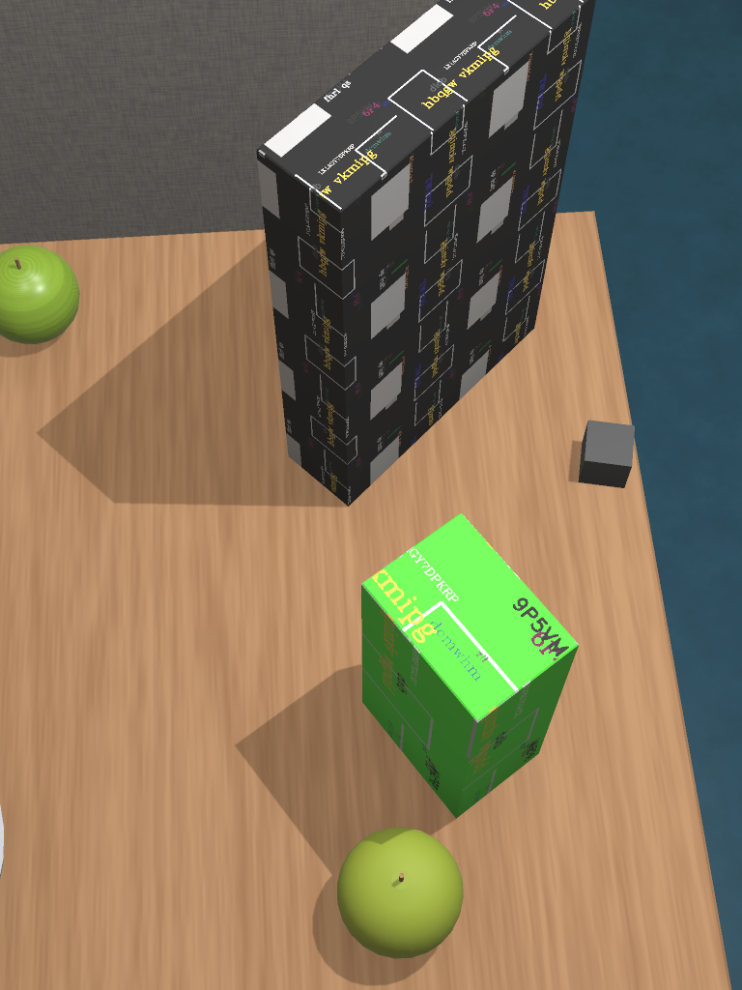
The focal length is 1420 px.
how far is it the block at pixel (607, 453) to the box at pixel (461, 662)
A) 0.061 m B) 0.268 m C) 0.128 m
Answer:
B
Could you check which is nearer to the camera, the spot at (387, 651) or the spot at (632, 436)?
A) the spot at (387, 651) B) the spot at (632, 436)
Answer:
A
does the camera sit more than 0.3 m from the box at pixel (461, 662)
A) No B) Yes
Answer:
B
closer one? the block at pixel (607, 453) / the spot at (442, 870)
A) the block at pixel (607, 453) B) the spot at (442, 870)
Answer:
B
